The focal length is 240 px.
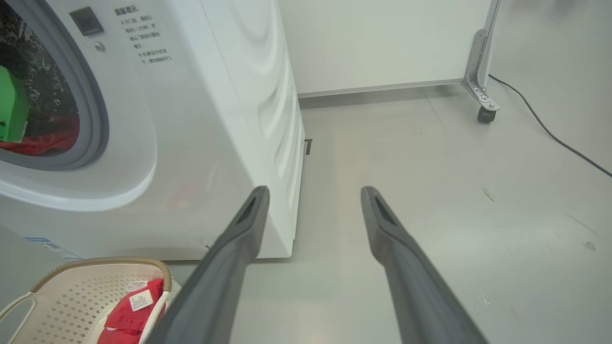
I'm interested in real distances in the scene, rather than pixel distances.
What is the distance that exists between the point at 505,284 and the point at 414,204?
0.243 m

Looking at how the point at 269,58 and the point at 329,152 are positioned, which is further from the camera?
the point at 329,152

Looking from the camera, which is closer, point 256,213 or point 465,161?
point 256,213

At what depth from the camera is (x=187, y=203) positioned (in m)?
0.377

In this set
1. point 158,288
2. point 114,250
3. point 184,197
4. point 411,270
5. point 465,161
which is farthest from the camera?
point 465,161

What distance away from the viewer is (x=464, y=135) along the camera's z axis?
2.430 ft

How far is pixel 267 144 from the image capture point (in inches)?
16.05

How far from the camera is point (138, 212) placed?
0.401 m

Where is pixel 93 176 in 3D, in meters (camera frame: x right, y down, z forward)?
(-0.333, -0.019, 0.369)

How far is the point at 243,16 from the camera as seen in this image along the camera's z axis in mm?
335

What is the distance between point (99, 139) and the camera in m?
0.313

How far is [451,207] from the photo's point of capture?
0.577 metres

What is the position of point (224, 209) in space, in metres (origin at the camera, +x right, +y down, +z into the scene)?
(-0.129, 0.033, 0.387)

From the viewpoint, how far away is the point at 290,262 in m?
0.544

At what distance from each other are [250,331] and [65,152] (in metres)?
0.438

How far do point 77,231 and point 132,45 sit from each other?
0.456 meters

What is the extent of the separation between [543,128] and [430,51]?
436mm

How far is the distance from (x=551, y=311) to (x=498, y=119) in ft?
2.076

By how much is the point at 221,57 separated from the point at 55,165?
32.8cm

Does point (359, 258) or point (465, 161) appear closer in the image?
point (359, 258)

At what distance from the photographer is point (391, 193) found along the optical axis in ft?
2.085

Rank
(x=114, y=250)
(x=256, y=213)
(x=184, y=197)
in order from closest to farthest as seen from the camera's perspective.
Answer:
(x=256, y=213), (x=184, y=197), (x=114, y=250)

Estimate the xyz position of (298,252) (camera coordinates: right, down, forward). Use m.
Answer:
(-0.009, 0.151, 0.560)
